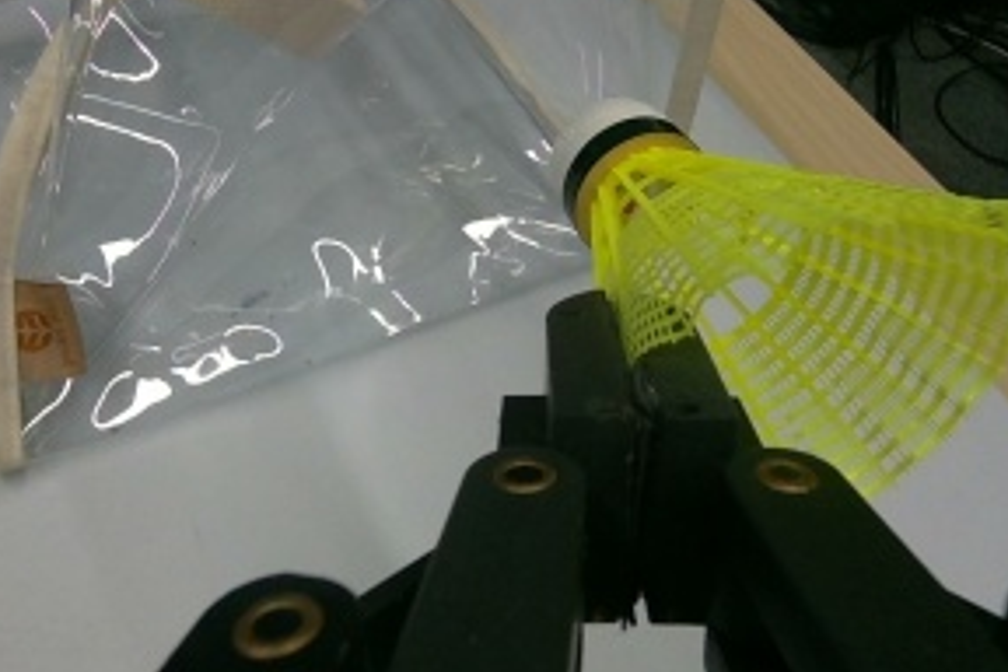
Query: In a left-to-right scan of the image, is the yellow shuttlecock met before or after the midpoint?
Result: after
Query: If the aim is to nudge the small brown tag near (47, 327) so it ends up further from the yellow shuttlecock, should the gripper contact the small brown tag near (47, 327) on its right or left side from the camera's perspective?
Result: right
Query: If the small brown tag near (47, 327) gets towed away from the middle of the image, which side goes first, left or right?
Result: left
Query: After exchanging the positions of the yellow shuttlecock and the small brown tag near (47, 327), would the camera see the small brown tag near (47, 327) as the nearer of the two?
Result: yes
